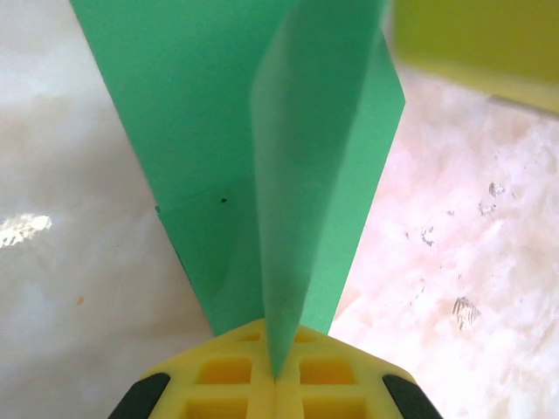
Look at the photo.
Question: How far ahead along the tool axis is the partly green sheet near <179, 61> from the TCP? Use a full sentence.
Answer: The forward distance from the fingertips along the gripper's axis to the partly green sheet near <179, 61> is 3.2 centimeters.

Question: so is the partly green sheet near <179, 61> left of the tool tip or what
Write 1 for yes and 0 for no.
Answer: 1

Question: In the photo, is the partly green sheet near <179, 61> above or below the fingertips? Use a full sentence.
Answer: In the photo, the partly green sheet near <179, 61> is above the fingertips.

